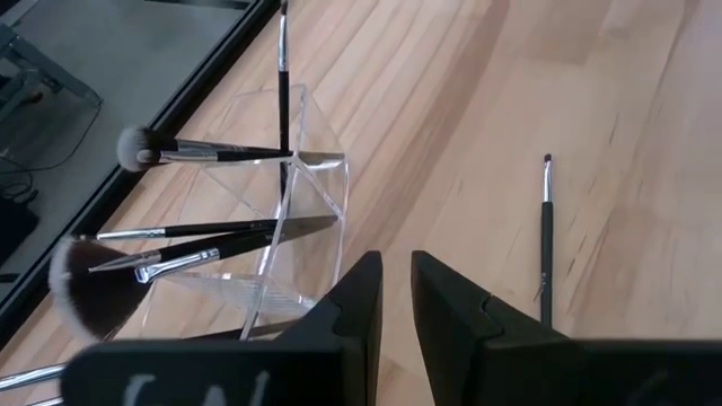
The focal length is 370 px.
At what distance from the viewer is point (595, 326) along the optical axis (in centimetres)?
18.7

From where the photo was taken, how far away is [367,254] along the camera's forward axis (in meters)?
0.103

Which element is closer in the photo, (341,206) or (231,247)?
(231,247)

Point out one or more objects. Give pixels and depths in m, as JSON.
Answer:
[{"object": "cup", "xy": [305, 230], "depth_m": 0.237}, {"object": "brushes", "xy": [191, 146], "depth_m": 0.196}]

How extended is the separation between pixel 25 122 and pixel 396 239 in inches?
125.15

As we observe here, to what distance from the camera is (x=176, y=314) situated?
27.4 cm

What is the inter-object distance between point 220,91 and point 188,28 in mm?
2431

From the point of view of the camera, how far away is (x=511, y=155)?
24.9 cm

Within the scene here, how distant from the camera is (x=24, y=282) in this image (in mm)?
323

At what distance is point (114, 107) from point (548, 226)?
2.609 m

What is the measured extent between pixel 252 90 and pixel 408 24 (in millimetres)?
170

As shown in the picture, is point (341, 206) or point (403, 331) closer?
point (403, 331)

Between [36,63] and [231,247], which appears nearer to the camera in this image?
[231,247]

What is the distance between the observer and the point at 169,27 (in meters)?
2.451

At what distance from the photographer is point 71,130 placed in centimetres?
219.4

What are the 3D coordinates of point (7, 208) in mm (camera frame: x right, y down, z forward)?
(-1760, 7, 1787)

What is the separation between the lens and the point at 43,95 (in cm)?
247.5

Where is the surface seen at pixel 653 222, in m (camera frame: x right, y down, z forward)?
(0.161, 0.009, 0.201)
